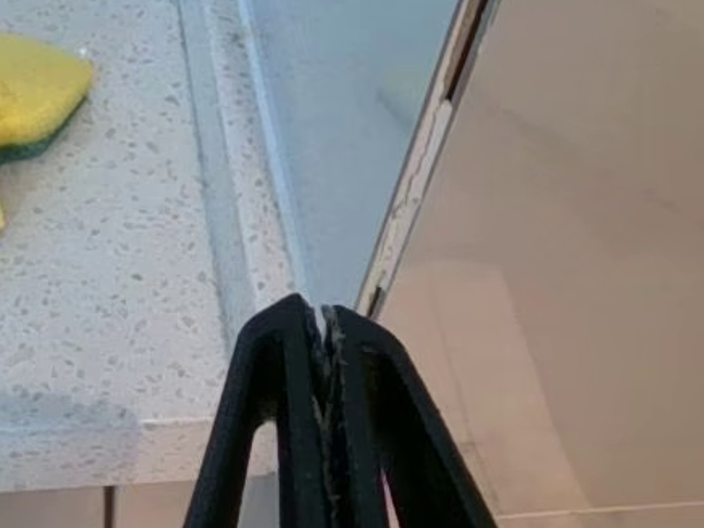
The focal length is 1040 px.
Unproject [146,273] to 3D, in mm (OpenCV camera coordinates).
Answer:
(-72, 3, 359)

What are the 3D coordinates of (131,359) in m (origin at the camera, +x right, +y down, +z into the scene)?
(-0.072, 0.031, 0.334)

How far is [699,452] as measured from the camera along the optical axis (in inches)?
14.01

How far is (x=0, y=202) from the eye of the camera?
0.365 m

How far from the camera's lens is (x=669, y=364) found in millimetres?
305

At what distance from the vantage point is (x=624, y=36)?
0.206 metres

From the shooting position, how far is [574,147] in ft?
0.743

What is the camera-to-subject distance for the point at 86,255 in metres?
0.358

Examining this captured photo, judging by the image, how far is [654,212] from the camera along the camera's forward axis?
0.816ft

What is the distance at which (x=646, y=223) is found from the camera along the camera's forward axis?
252 mm

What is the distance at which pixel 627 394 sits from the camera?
315mm

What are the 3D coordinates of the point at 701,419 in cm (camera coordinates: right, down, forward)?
(10.7, 4.9, 33.6)

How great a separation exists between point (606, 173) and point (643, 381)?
9.8 centimetres

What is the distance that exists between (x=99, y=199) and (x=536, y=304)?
0.177 m

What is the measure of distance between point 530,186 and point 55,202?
199 mm
